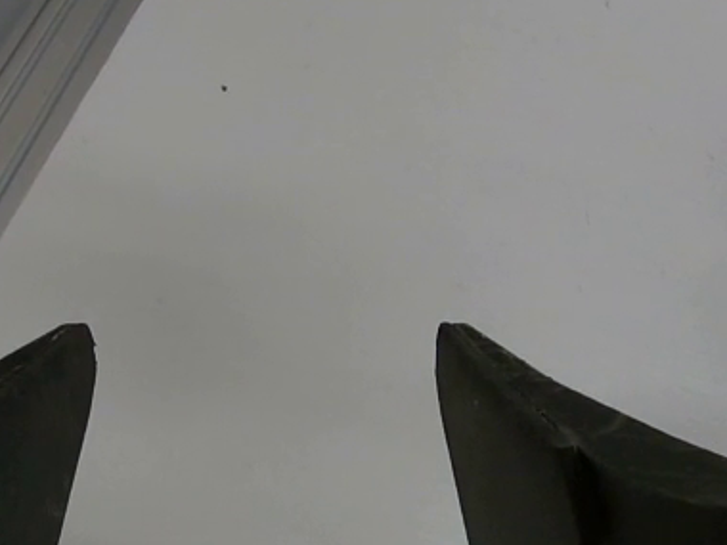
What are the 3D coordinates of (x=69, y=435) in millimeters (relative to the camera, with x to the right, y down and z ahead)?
(-52, 29, 129)

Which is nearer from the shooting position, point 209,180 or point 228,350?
point 228,350

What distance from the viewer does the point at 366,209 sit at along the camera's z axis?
1.345 ft

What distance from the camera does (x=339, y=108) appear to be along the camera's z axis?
0.442 m

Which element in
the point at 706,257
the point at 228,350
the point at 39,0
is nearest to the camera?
the point at 228,350

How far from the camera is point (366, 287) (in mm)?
388

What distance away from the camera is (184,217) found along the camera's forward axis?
40.5cm

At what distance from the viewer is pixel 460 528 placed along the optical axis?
0.334 metres

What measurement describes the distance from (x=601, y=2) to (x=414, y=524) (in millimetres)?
346

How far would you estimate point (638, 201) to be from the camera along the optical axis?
1.368 feet

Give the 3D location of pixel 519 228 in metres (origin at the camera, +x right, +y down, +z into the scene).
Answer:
(0.082, -0.023, 0.406)

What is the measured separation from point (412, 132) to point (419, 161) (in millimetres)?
21

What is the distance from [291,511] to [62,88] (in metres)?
0.305

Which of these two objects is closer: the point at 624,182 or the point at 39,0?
the point at 624,182

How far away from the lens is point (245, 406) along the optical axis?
14.02 inches

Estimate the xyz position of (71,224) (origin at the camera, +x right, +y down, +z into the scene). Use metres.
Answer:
(-0.162, -0.026, 0.400)

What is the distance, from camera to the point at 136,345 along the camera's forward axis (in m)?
0.369

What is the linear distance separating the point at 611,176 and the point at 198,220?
22.8 centimetres

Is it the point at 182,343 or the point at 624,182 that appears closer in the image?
the point at 182,343

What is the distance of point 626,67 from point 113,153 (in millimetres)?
309

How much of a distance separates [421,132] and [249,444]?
20.2 centimetres

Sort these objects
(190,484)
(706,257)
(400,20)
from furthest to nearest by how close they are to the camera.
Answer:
(400,20) → (706,257) → (190,484)

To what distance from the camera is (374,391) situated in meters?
0.362
